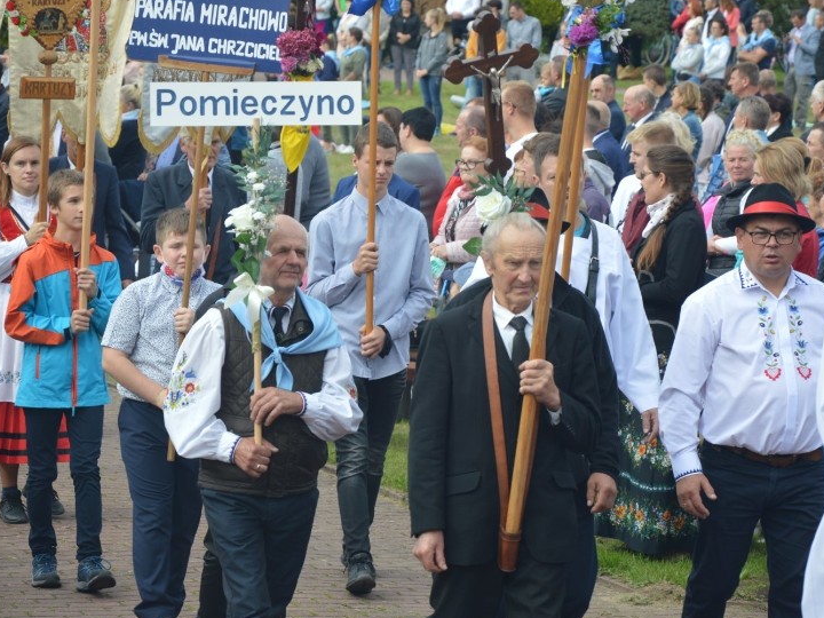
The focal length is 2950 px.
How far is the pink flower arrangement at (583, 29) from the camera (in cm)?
1035.3
